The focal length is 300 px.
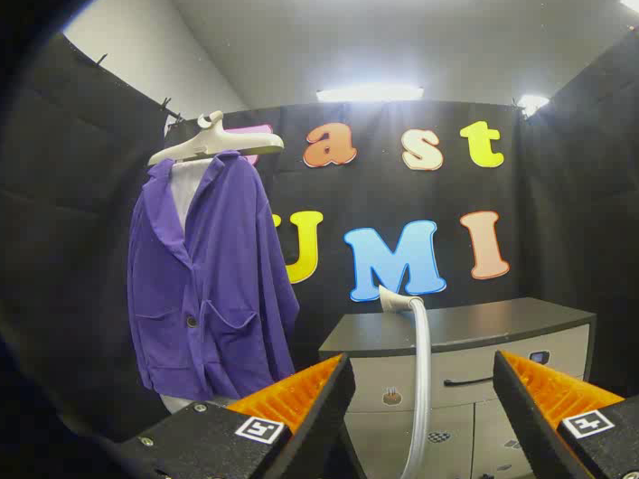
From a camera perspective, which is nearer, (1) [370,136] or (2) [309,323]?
(2) [309,323]

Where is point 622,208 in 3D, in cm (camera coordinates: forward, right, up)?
(50.2, 83.1, 10.0)

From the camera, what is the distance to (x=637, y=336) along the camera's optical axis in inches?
15.73

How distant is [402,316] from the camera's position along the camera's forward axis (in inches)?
26.87

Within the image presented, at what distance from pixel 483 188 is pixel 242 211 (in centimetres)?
93.0

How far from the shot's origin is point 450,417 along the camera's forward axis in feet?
1.337

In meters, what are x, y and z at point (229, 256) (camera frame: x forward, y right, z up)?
(0.567, -0.181, -0.037)

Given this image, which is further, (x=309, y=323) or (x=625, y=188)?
(x=309, y=323)

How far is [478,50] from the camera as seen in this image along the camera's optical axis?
75.37 inches

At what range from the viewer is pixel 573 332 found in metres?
0.345

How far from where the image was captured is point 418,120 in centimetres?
119.4

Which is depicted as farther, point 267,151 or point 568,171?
point 568,171

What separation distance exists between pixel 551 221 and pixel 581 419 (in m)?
1.073

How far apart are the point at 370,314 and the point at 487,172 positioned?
2.740 feet

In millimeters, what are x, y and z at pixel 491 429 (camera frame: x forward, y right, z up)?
(382, 278, -428)

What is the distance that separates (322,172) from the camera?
1.216 meters

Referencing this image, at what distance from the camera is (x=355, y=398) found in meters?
0.450

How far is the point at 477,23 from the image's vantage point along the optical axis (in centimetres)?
156.1

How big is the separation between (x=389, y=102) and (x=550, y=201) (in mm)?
909

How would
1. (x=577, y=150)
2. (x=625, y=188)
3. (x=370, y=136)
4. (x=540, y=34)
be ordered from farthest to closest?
1. (x=540, y=34)
2. (x=370, y=136)
3. (x=577, y=150)
4. (x=625, y=188)

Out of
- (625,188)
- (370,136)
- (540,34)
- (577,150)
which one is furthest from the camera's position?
(540,34)

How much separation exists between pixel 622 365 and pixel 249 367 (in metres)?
0.969

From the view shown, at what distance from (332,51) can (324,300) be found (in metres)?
2.565
